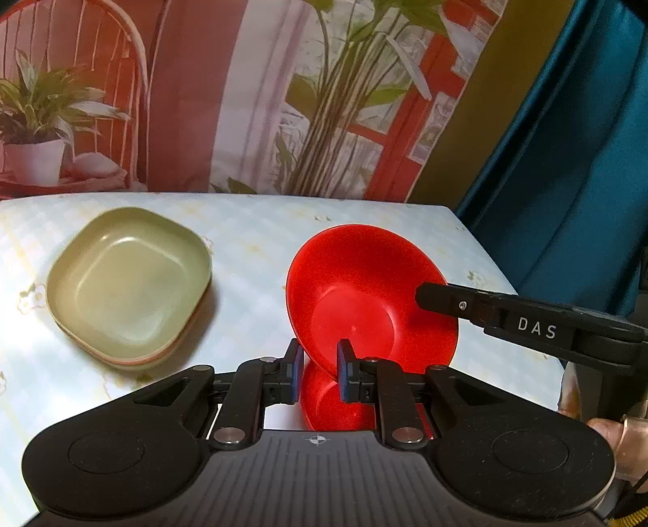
the printed backdrop at (243, 101) further than 10 in from cam Yes
Can you tell how far the spot at pixel (425, 330) is from the camera? 7.4 in
Which has the larger depth value, the red bowl at (364, 300) or the table at (251, 227)? The table
How far is the spot at pixel (143, 261) from me, looking through this camera? 9.9 in
please estimate depth for the spot at pixel (202, 266) 9.7 in
If I'm looking through this camera, how far away is the spot at pixel (541, 270)? 16.7 in
What's the distance to the spot at pixel (402, 53) from the camera position? 13.9 in
Distance of the spot at pixel (75, 210) from the lens? 11.7 in
